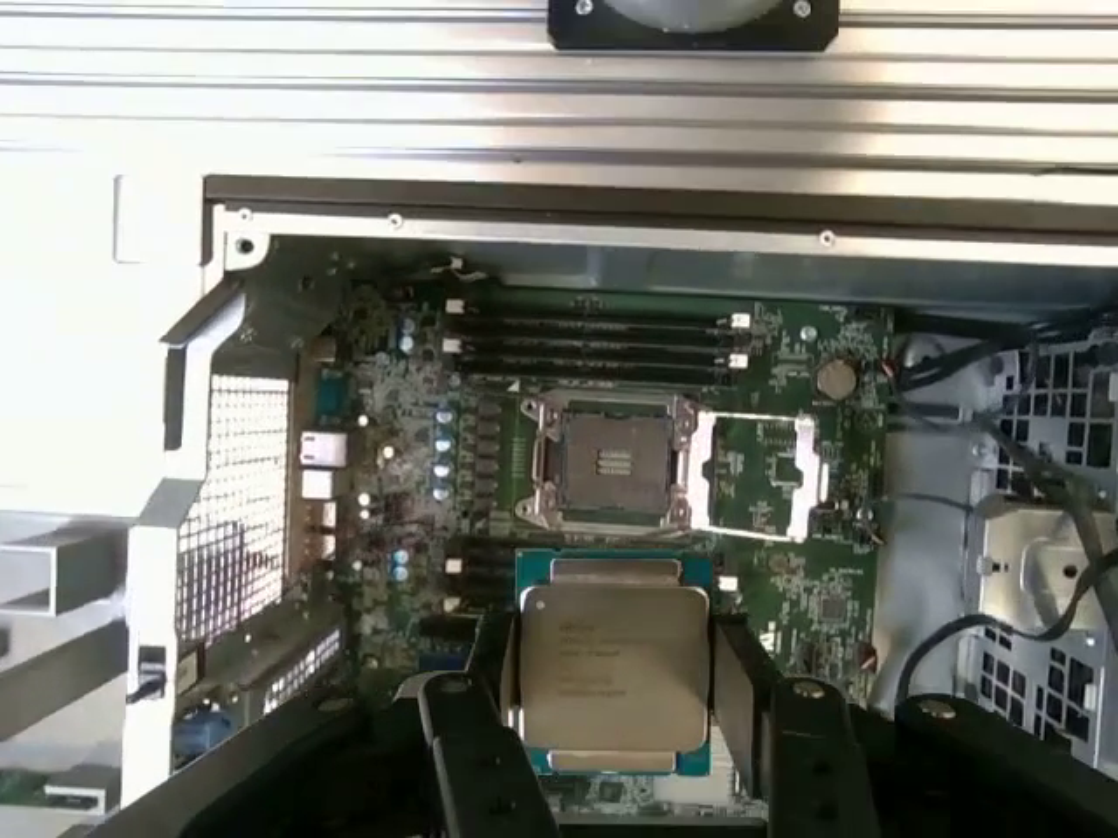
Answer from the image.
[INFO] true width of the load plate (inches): 2.7
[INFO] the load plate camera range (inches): 14.6
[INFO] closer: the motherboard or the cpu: cpu
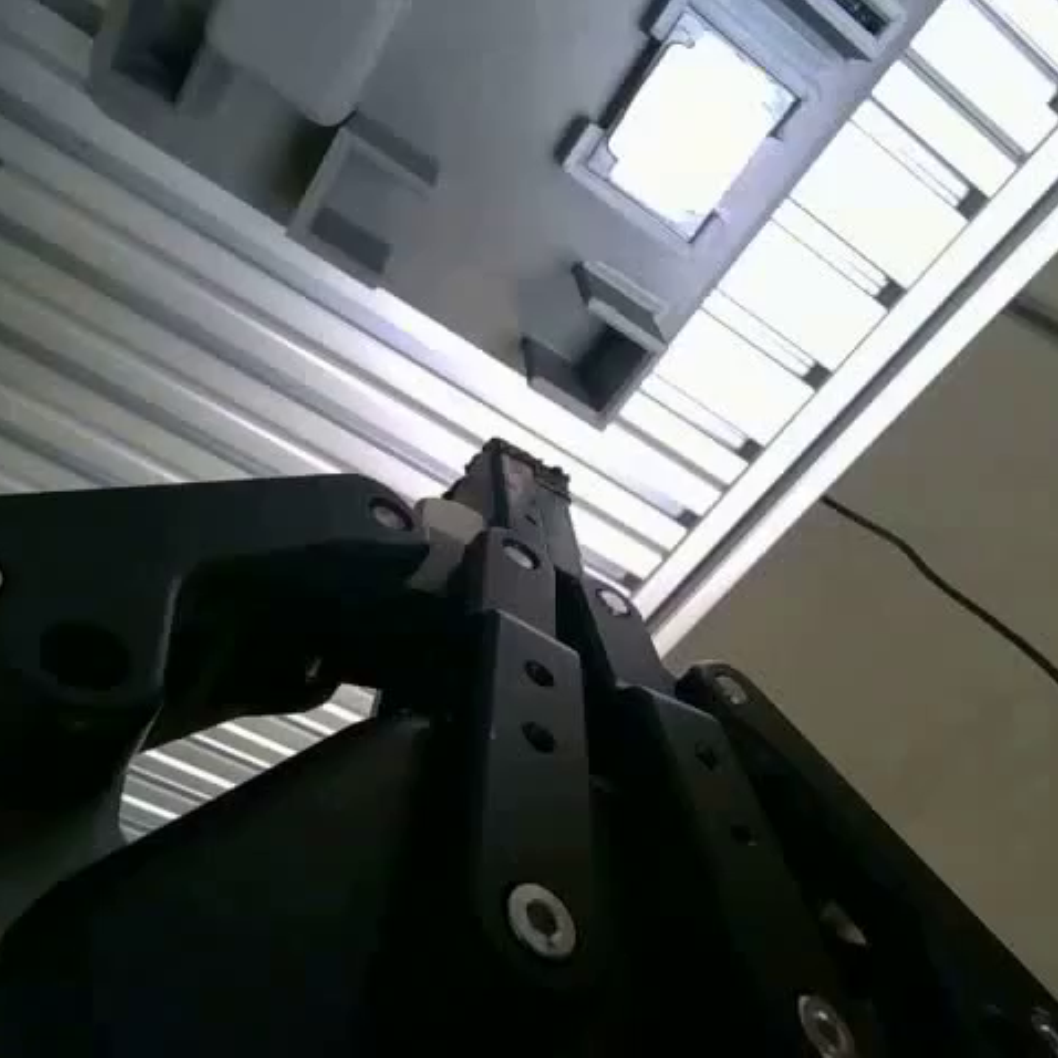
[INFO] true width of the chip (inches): 1.7
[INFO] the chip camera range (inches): 11.1
